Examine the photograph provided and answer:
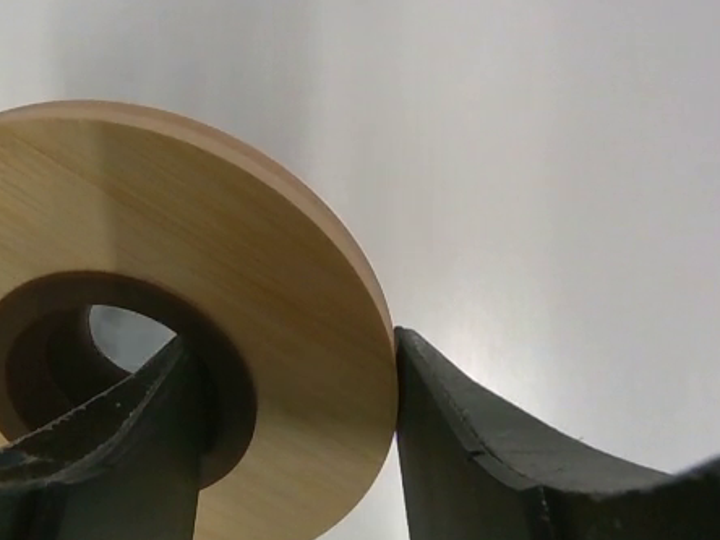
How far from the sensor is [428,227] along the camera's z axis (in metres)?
0.354

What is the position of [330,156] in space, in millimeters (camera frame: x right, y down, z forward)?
(-17, -63, 353)

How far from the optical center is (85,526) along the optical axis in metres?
0.062

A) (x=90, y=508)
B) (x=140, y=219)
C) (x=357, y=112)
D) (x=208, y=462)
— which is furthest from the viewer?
(x=357, y=112)

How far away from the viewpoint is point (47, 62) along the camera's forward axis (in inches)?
13.74

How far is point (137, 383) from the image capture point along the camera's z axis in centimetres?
10.4

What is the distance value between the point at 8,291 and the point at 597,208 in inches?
12.17

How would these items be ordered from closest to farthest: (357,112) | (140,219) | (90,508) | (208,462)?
(90,508) → (140,219) → (208,462) → (357,112)

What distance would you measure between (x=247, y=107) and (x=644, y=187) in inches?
8.74

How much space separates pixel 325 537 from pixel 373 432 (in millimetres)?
246

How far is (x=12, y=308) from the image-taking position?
0.125 metres

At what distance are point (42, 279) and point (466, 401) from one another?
0.278 feet

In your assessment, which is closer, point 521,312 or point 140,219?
point 140,219

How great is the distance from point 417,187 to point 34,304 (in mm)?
255

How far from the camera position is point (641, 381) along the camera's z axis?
35.7 cm

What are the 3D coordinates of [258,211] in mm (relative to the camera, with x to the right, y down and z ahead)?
(-19, -11, 115)

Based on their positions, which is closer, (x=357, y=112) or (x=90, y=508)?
(x=90, y=508)

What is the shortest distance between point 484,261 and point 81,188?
0.270 m

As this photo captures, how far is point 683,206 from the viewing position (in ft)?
1.170

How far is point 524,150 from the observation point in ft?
1.164

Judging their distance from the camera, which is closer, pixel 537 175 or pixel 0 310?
pixel 0 310

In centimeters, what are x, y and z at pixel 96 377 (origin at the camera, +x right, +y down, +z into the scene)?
(-6.8, 2.8, 15.8)

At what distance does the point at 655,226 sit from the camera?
14.03 inches
